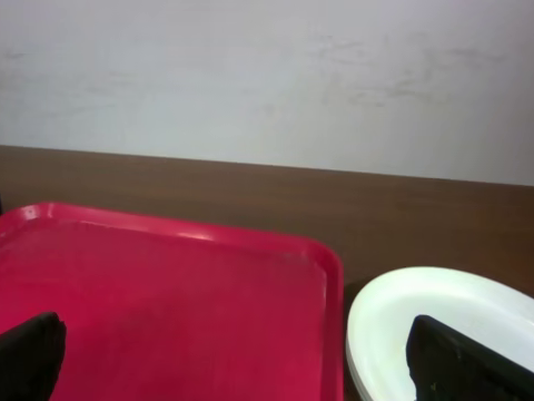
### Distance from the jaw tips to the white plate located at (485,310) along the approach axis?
Around 0.174 m.

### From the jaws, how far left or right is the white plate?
Right: 0.219 m.

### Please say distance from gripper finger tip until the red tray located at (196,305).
Around 0.252 m.

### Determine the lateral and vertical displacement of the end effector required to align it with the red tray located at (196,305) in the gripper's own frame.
Left: 0.036 m, then down: 0.159 m.

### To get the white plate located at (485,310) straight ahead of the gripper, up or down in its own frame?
Down.

